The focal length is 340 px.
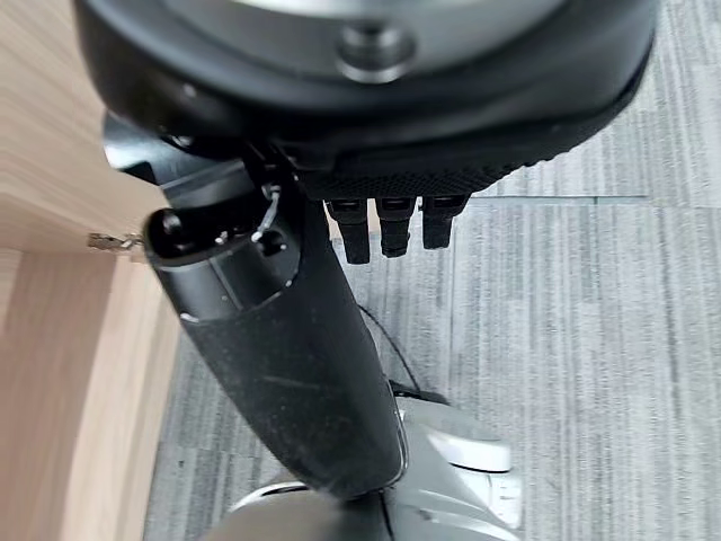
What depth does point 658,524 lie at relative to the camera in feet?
1.566

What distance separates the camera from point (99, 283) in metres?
0.640

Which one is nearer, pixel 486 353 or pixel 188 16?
pixel 188 16

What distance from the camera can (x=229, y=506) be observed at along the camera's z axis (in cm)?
58.1

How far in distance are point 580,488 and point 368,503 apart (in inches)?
21.65

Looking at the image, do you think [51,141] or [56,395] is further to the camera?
[56,395]

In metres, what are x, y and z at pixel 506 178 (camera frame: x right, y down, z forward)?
(0.275, -0.193, 0.638)

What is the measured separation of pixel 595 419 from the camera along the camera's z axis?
1.704ft

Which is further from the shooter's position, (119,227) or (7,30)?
(119,227)

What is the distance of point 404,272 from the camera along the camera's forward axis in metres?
0.632

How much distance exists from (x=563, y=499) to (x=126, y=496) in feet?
2.275

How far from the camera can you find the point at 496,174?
0.066m

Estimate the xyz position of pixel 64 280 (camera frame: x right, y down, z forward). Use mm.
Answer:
(-560, -3, 652)

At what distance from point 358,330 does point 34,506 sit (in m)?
0.813

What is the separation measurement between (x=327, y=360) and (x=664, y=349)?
0.665 metres

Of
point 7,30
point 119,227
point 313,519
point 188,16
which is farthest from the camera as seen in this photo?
point 119,227

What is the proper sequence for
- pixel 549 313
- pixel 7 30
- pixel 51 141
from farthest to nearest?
pixel 549 313 → pixel 51 141 → pixel 7 30

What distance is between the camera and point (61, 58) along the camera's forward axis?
0.757 feet

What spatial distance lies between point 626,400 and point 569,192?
355 mm

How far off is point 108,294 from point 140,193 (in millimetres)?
347

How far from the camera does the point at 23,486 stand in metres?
0.573

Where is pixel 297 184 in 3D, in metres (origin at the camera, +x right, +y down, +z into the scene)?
(-0.012, -0.019, 0.066)

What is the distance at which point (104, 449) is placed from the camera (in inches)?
22.52
